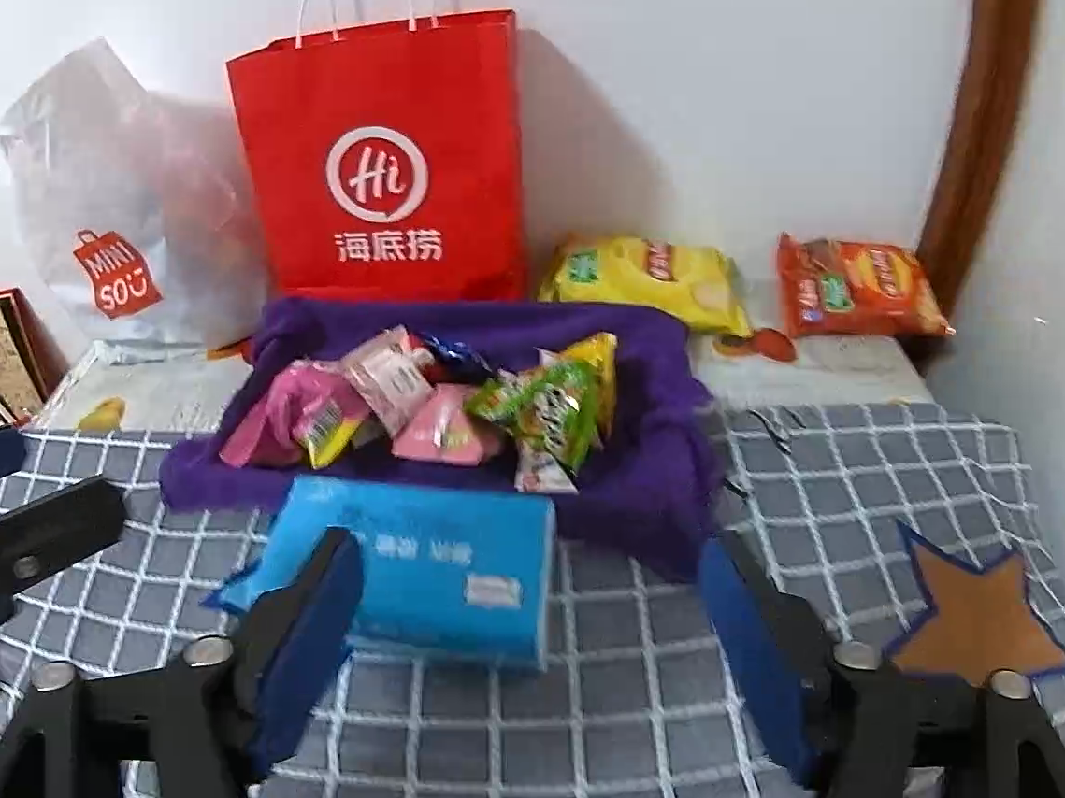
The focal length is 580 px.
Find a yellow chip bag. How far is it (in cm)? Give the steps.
Pixel: (685, 281)
Opposite edges: (555, 260), (734, 295)
Apparent span = sqrt((734 - 555)^2 + (295 - 260)^2) = 182 px
Actual span: about 17.1 cm
Distance from the camera = focal length * actual span / apparent span = 580 * 17.1 / 182 = 54.5 cm
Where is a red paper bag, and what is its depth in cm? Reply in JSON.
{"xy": [383, 147], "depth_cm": 41.3}
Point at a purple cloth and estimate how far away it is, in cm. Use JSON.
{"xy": [649, 488], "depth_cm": 33.8}
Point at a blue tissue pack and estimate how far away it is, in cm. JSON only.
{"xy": [456, 563], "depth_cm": 27.7}
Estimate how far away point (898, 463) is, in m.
0.383
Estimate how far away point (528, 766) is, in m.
0.248
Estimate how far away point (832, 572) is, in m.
0.320
